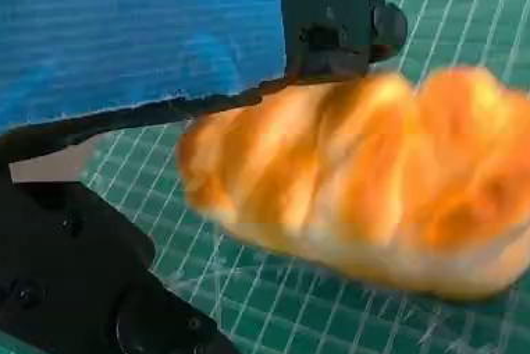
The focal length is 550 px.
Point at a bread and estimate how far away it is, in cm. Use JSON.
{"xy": [377, 179], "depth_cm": 12.5}
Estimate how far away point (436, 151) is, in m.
0.128
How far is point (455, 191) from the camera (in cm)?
12.2
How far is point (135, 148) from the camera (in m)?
0.228
